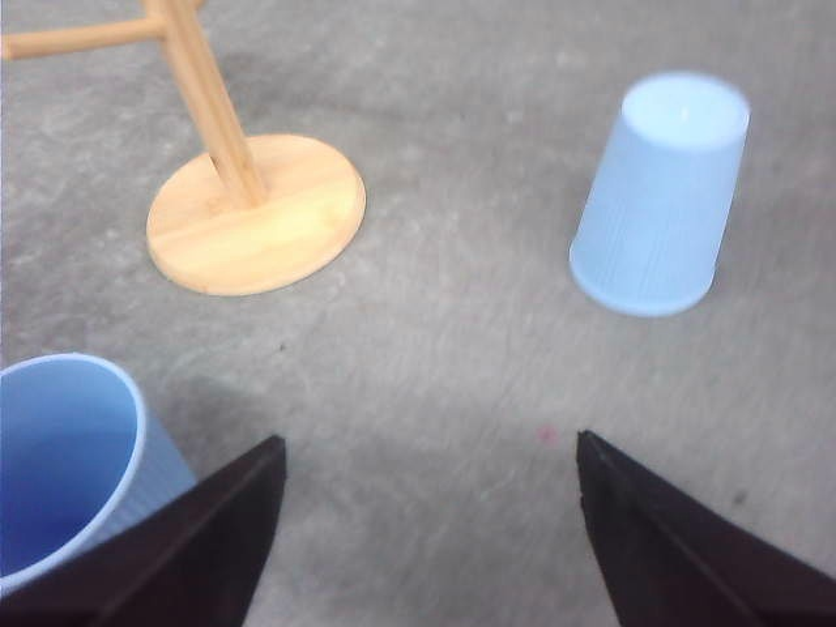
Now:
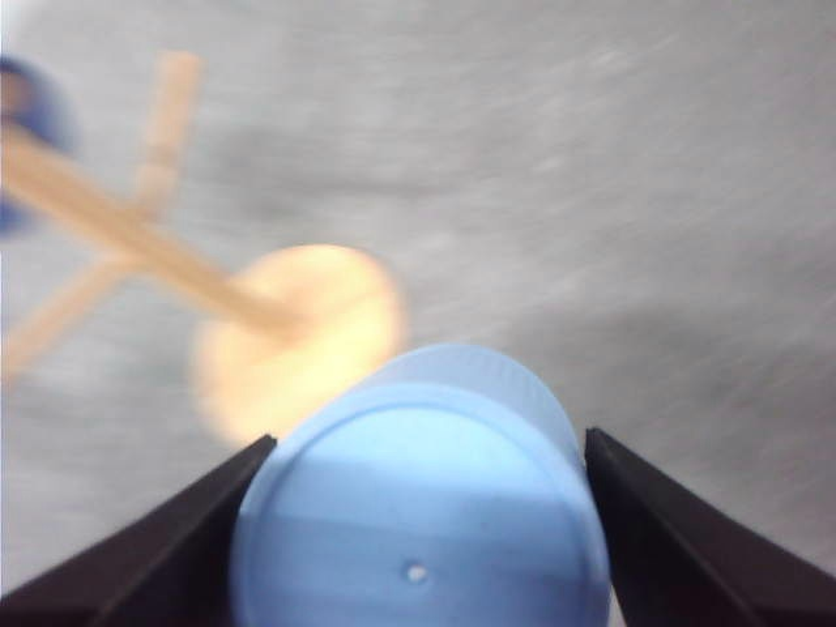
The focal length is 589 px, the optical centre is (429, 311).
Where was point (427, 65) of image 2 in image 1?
[414, 37]
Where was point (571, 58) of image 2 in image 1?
[537, 55]
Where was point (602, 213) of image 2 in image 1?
[552, 155]
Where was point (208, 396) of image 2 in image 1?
[146, 241]
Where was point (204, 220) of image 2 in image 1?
[169, 106]
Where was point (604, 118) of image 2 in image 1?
[559, 96]
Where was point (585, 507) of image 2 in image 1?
moved
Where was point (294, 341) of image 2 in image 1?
[261, 195]
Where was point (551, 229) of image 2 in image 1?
[509, 159]
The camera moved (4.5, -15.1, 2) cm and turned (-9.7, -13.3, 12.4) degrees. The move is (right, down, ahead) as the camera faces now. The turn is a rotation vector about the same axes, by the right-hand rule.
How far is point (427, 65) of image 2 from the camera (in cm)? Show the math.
Same point in image 1: (414, 37)
Lens distortion: small
Corrected for the turn = (414, 37) rotated by (9.7, 13.3, -12.4) degrees = (480, -104)
Parallax in y = -104 − 65 = -169 px
Pixels from centre = -104 − 311 = -415 px
Depth = (focal length × move down − pixels from centre × move ahead) / parallax = (589 × (-15.1) − (-415) × 2) / (-169) = (-8893.9 − (-830)) / (-169) = -8063.9 / (-169) = 47.7 cm
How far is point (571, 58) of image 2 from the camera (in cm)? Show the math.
Same point in image 1: (537, 55)
Lens distortion: small
Corrected for the turn = (537, 55) rotated by (9.7, 13.3, -12.4) degrees = (624, -134)
Parallax in y = -134 − 58 = -192 px
Pixels from centre = -134 − 311 = -445 px
Depth = (focal length × move down − pixels from centre × move ahead) / parallax = (589 × (-15.1) − (-445) × 2) / (-192) = (-8893.9 − (-890)) / (-192) = -8003.9 / (-192) = 41.7 cm
